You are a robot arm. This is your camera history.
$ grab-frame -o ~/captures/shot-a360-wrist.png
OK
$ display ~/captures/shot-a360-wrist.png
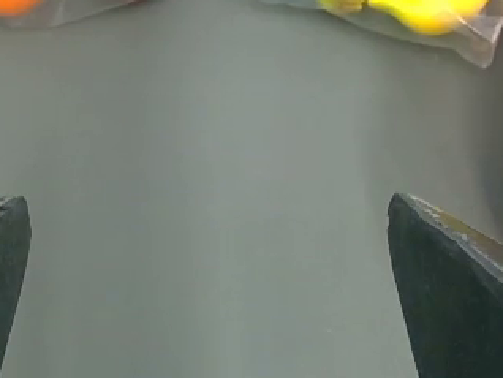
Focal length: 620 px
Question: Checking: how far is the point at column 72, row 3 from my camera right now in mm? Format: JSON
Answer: {"value_mm": 453}

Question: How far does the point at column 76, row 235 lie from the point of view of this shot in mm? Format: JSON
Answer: {"value_mm": 404}

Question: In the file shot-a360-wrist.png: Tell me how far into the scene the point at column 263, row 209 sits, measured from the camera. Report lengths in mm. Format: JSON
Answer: {"value_mm": 427}

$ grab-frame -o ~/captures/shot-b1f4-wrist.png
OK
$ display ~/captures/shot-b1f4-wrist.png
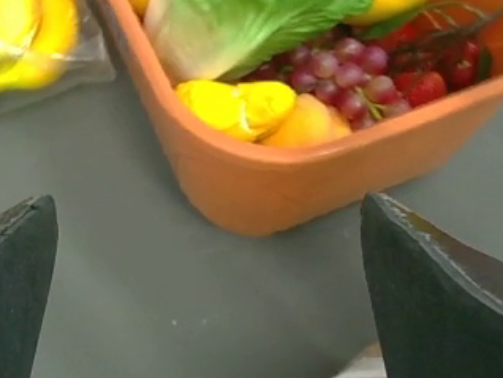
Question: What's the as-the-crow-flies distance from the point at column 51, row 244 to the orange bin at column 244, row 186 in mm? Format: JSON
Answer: {"value_mm": 238}

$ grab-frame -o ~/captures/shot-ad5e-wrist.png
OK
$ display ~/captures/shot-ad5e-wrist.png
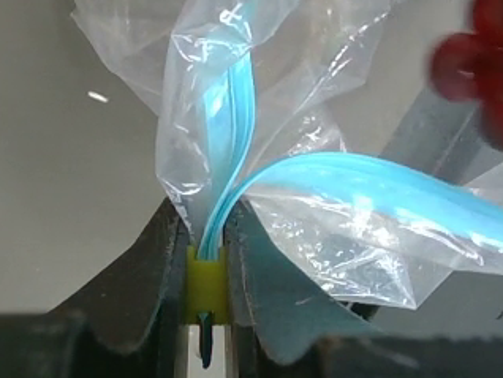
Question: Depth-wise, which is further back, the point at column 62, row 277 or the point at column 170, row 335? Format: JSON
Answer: {"value": "point at column 62, row 277"}

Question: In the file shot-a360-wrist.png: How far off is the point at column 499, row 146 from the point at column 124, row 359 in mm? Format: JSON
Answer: {"value_mm": 304}

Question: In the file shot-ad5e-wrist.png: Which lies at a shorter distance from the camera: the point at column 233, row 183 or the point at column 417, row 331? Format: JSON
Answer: {"value": "point at column 233, row 183"}

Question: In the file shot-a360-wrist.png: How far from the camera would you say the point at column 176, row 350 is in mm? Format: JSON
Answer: {"value_mm": 385}

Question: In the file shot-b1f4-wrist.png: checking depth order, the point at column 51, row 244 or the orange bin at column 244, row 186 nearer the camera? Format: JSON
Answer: {"value": "point at column 51, row 244"}

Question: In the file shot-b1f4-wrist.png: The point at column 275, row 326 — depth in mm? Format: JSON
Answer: {"value_mm": 454}

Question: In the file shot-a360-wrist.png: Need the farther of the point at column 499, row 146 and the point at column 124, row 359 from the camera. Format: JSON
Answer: {"value": "point at column 499, row 146"}

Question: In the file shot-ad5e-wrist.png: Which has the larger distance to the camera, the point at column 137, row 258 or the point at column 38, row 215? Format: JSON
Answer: {"value": "point at column 38, row 215"}

